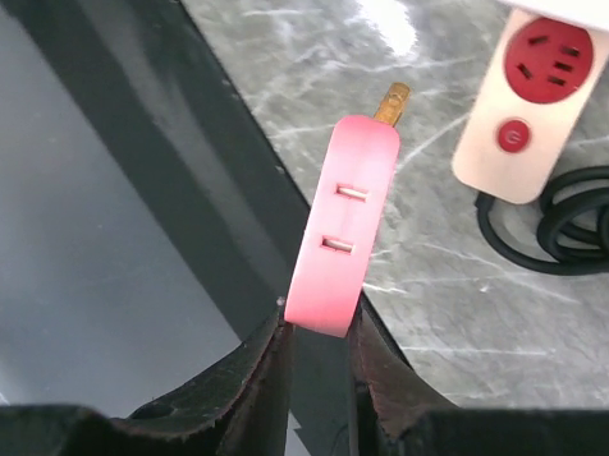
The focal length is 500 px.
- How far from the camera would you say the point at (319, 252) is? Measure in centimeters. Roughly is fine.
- 12 cm
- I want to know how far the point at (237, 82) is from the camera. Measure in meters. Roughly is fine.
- 0.32 m
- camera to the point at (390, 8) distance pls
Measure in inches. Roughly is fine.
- 11 in
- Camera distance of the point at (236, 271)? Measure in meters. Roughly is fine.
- 0.37 m
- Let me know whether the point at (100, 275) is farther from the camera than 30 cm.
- Yes
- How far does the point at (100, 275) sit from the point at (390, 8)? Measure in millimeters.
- 322 mm
